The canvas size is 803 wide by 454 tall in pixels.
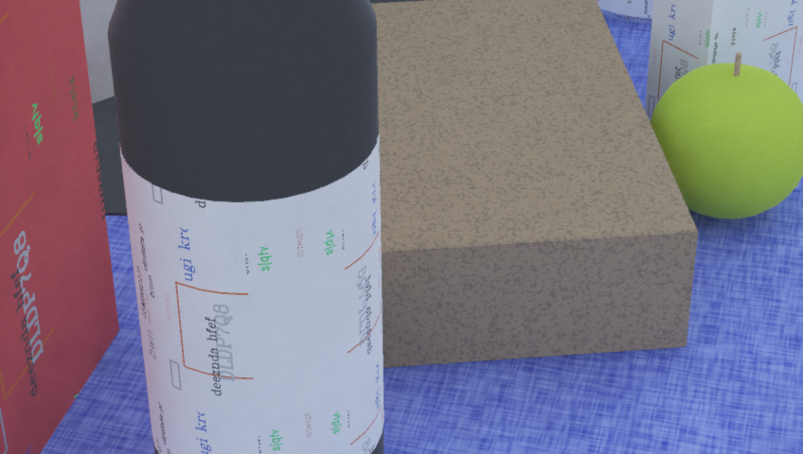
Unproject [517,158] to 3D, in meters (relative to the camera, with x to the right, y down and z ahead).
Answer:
(0.045, -0.027, 0.681)

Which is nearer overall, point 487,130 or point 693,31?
point 487,130

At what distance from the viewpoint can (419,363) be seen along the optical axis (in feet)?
2.163

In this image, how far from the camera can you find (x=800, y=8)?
782 millimetres

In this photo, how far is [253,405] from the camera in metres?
0.522

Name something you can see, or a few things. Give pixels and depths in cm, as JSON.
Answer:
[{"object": "box", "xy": [521, 188], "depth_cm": 66.3}]

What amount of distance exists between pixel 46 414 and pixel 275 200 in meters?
0.182

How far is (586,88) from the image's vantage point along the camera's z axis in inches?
28.64

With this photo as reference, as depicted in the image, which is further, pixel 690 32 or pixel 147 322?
pixel 690 32

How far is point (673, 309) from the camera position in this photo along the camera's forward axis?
65.7 centimetres

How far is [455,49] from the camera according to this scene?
75.7 cm

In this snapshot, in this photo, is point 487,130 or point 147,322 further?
point 487,130

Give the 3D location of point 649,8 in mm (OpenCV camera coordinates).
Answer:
(126, -112, 888)

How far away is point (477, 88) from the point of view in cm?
72.8

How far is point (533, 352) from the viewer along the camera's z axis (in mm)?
662

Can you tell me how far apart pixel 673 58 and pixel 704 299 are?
0.425 ft

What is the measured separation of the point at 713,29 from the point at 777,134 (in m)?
0.066

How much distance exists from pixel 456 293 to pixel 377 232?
12.4 cm
